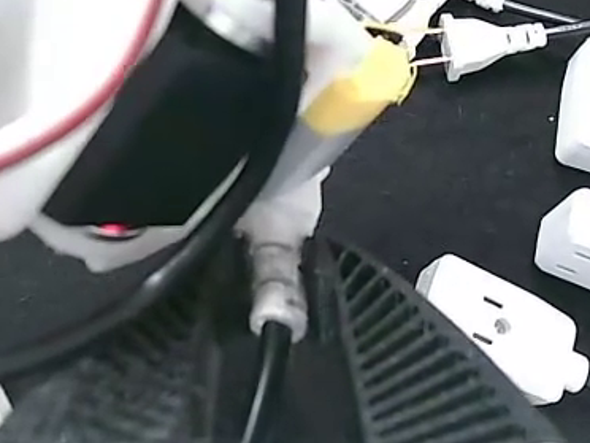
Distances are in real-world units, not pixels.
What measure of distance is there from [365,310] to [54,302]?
14.0cm

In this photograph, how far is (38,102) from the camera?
7.5cm

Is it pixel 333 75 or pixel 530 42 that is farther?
pixel 530 42

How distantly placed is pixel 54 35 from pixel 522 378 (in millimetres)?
180

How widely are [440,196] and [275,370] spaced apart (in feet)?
0.490

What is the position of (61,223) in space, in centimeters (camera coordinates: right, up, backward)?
(-2.8, 0.0, -8.9)

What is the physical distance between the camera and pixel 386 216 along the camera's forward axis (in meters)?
0.244

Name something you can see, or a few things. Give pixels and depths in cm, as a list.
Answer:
- white plug [276, 297]: 11.9 cm

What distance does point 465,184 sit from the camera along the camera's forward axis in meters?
0.252

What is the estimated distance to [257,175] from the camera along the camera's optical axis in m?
0.095

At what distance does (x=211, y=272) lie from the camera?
11.6 cm

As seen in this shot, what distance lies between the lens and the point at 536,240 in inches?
9.77

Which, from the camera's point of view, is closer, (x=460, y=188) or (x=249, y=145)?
(x=249, y=145)

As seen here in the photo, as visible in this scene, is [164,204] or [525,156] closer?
[164,204]

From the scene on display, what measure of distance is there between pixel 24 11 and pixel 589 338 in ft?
0.714

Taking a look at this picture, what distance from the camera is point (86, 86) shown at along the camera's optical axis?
7.4 centimetres

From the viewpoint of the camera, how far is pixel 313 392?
22.2cm

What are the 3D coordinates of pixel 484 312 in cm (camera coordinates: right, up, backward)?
(5.7, -2.7, -21.7)
